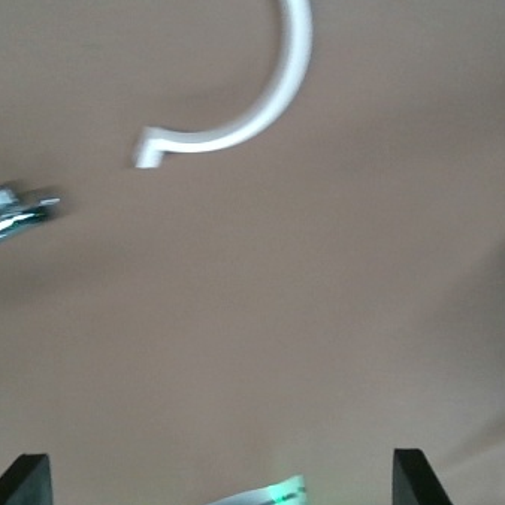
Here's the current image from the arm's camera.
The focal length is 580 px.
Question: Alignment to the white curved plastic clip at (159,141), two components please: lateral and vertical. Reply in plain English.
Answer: To center the white curved plastic clip at (159,141) on the tool axis, the gripper moves 6.4cm left and 11.5cm up.

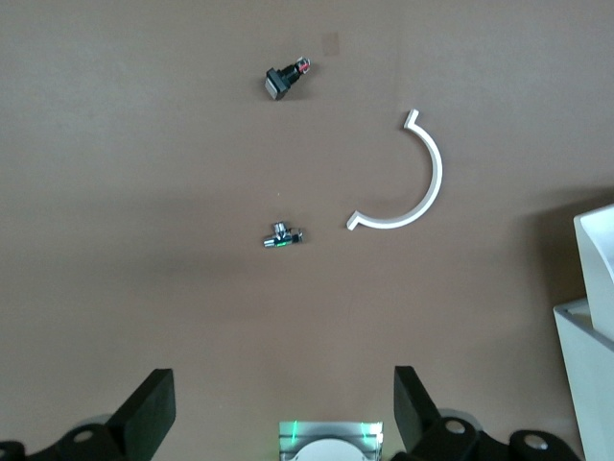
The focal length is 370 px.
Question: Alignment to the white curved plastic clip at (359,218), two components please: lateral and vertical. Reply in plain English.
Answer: To center the white curved plastic clip at (359,218) on the tool axis, the gripper moves 8.4cm right and 5.1cm up.

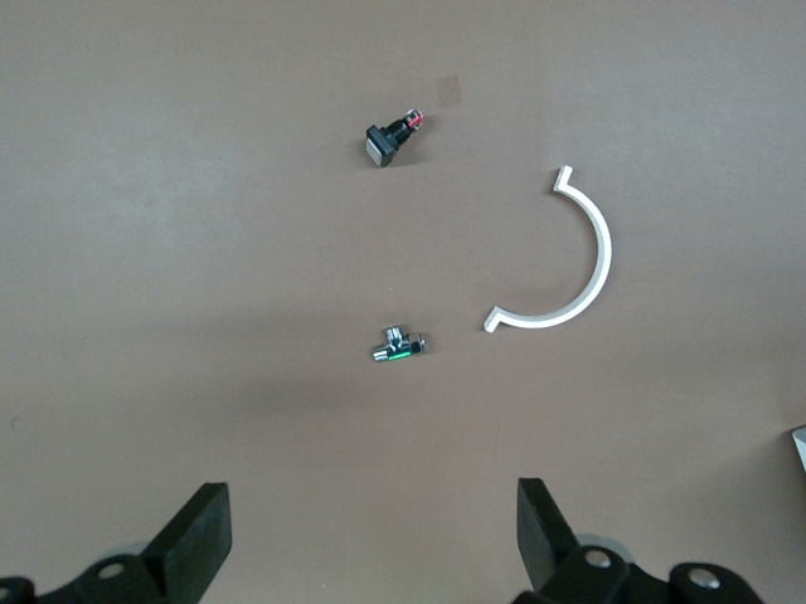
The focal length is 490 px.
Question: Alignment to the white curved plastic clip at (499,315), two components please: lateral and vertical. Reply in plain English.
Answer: To center the white curved plastic clip at (499,315) on the tool axis, the gripper moves 11.2cm right and 2.0cm up.

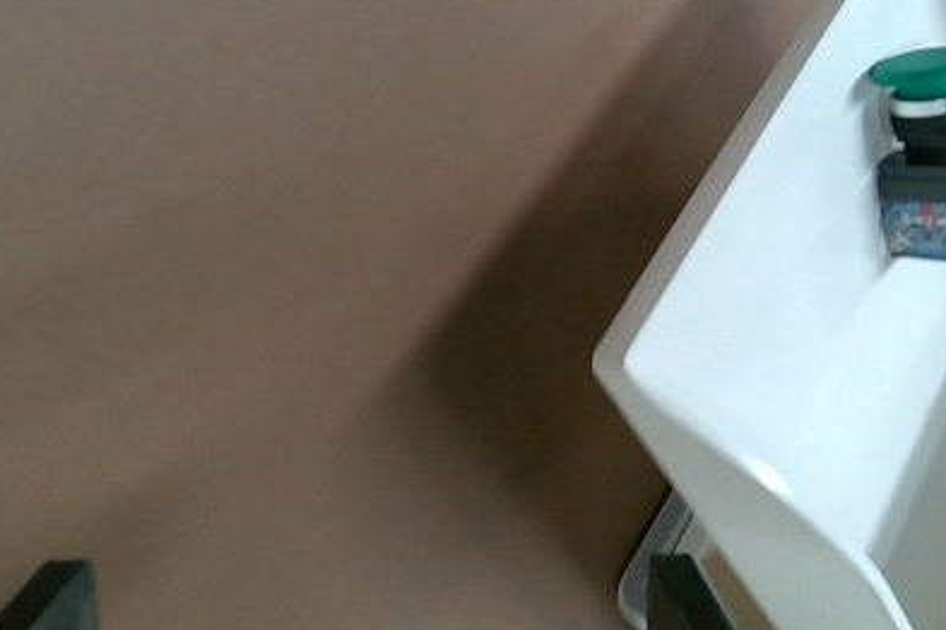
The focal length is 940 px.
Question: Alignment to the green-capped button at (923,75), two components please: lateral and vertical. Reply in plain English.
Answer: To center the green-capped button at (923,75) on the tool axis, the gripper moves 18.3cm right and 10.0cm up.

